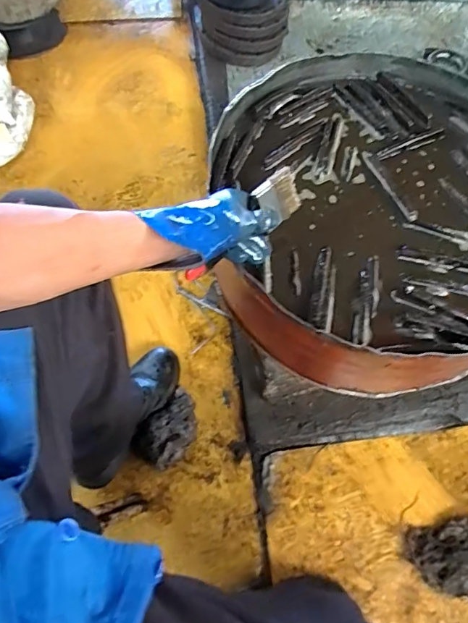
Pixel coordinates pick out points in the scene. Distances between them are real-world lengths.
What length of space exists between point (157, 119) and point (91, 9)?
471mm

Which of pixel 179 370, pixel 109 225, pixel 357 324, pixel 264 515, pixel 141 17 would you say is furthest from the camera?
pixel 141 17

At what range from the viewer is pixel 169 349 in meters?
0.983

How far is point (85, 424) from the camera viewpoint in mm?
763

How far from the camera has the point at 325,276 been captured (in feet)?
2.183

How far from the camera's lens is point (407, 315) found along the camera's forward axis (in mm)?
639

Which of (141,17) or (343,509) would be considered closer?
(343,509)

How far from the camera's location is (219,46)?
1255 mm

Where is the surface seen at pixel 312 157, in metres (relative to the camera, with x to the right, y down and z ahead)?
(0.134, -0.263, 0.759)

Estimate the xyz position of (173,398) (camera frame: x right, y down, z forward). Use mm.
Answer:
(-114, 164, 944)

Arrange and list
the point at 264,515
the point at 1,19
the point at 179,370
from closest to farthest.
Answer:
the point at 264,515
the point at 179,370
the point at 1,19

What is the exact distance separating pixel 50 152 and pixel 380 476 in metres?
1.098

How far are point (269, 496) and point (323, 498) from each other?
0.103 meters

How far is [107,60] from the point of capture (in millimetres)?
1296

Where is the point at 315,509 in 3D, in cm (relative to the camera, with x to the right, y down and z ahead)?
(15.5, 36.5, 90.9)

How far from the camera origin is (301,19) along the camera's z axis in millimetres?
1341

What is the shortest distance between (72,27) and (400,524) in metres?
1.532

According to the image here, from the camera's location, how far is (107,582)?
1.486 ft

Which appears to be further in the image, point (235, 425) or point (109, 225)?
point (235, 425)

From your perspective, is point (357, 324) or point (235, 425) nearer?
point (357, 324)

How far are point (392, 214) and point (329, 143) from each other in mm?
171

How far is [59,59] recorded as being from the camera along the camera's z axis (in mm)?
1270

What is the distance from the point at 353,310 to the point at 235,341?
0.412 metres
